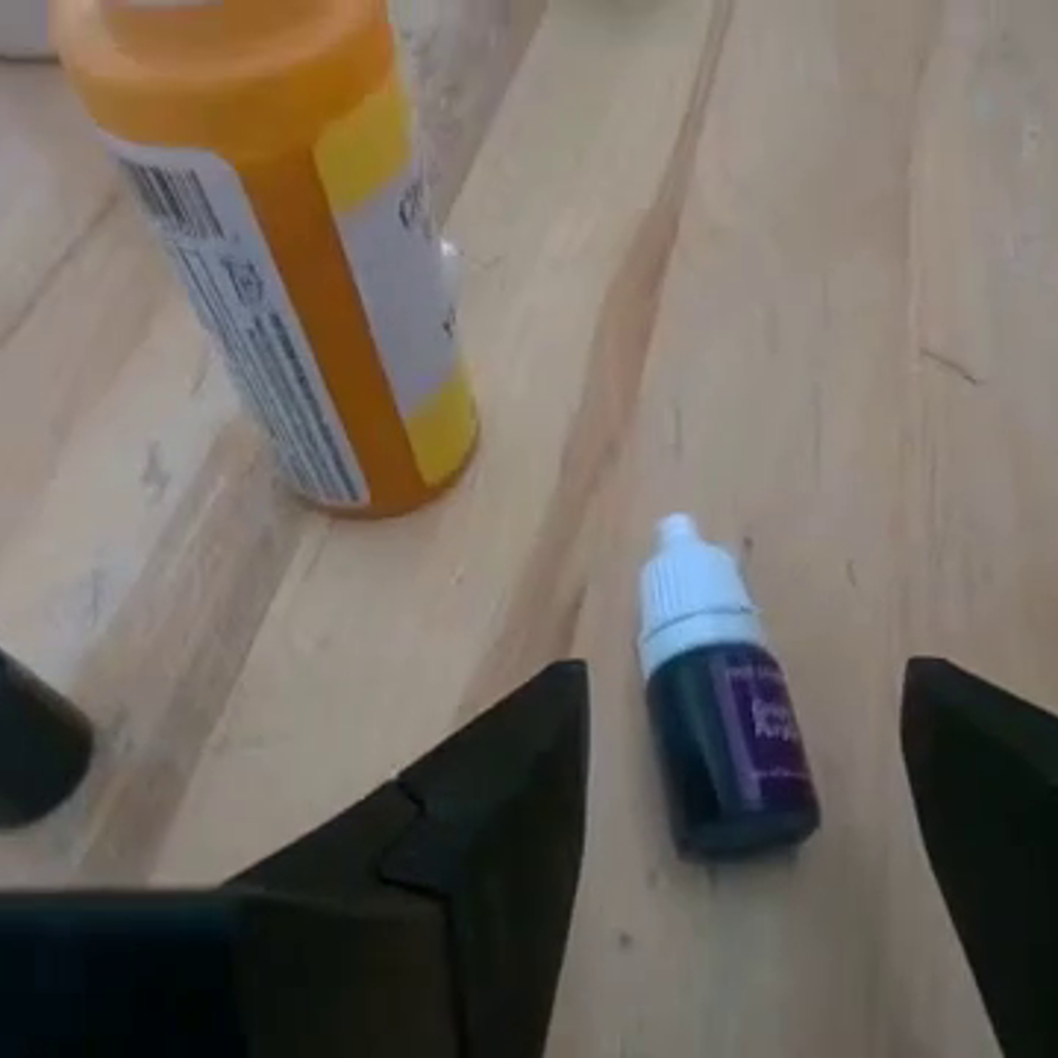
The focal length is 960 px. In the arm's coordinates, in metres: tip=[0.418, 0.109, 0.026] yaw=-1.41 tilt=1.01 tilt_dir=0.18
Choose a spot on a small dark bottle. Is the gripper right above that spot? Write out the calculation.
Small dark bottle: pixel (724, 733)
Spot straight below the gripper: (739, 744)
Gap right in the image ≈ -0.002 m
Gap up in the image ≈ 0.001 m
Image right, in the arm's axes = (cos(yaw), sin(yaw)) = (cos(-1.41), sin(-1.41)) = (0.160, -0.987)
Image up, in the arm's axes = (-sin(yaw), cos(yaw)) = (0.987, 0.160)
Move = gap right × image right + gap up × image up = -0.002 × (0.160, -0.987) + 0.001 × (0.987, 0.160) = (0.001, 0.002) m
Target = tip + move = (0.418, 0.109) + (0.001, 0.002) = (0.419, 0.111) m
Distance to move = √(0.001² + 0.002²) = 0.002 m
Lined up (within 0.02 m)? 0.002 < 0.02, so yes
